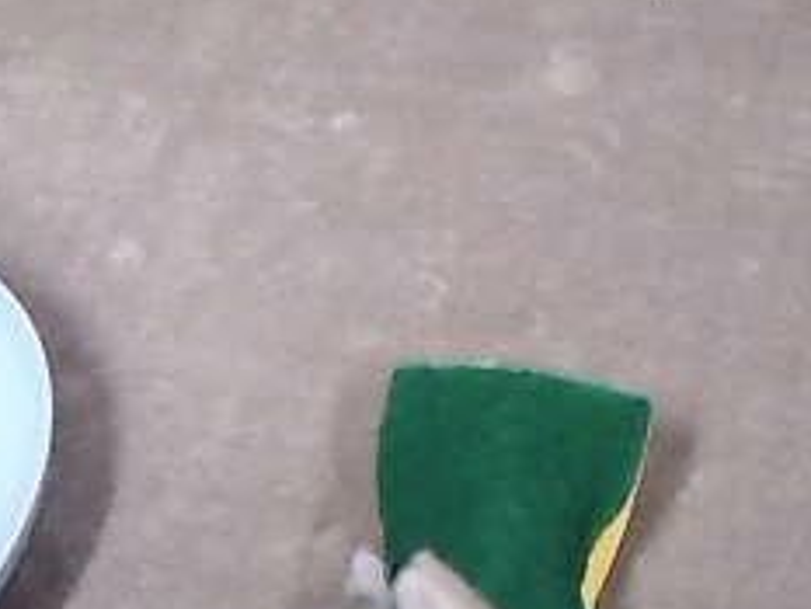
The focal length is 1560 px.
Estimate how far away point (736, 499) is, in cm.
39.7
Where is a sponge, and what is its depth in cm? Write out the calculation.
Location: (502, 461)
Edges: (381, 504), (617, 548)
Apparent span = √((617 - 381)² + (548 - 504)²) = 240 px
Real span ≈ 5.7 cm
Distance = focal length · real span / apparent span = 1560 · 5.7 / 240 = 37.0 cm
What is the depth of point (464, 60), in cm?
52.5
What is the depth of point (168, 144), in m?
0.515
